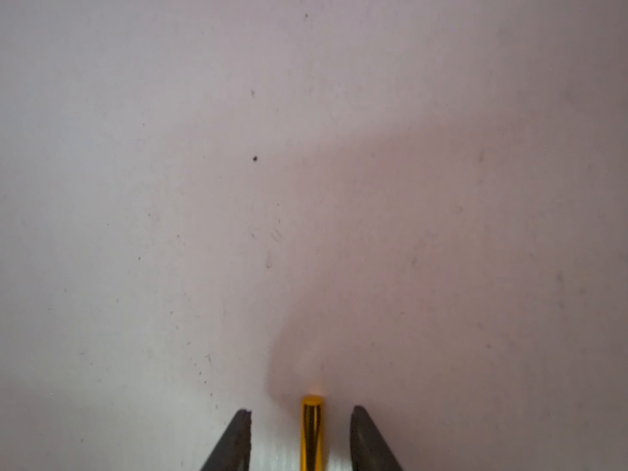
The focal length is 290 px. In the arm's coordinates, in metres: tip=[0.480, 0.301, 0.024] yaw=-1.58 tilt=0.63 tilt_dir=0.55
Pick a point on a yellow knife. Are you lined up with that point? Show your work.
Yellow knife: at (311, 448)
Where the gripper would land if lowered straight down: (312, 414)
Gap right in the image ≈ -0.001 m
Gap up in the image ≈ -0.012 m
Image right, in the arm's axes = (cos(yaw), sin(yaw)) = (cos(-1.58), sin(-1.58)) = (-0.009, -1.000)
Image up, in the arm's axes = (-sin(yaw), cos(yaw)) = (1.000, -0.009)
Move = gap right × image right + gap up × image up = -0.001 × (-0.009, -1.000) + (-0.012) × (1.000, -0.009) = (-0.012, 0.001) m
Goal = tip + move = (0.480, 0.301) + (-0.012, 0.001) = (0.468, 0.302) m
Distance to move = √((-0.012)² + 0.001²) = 0.012 m
Lined up (within 0.02 m)? 0.012 < 0.02, so yes
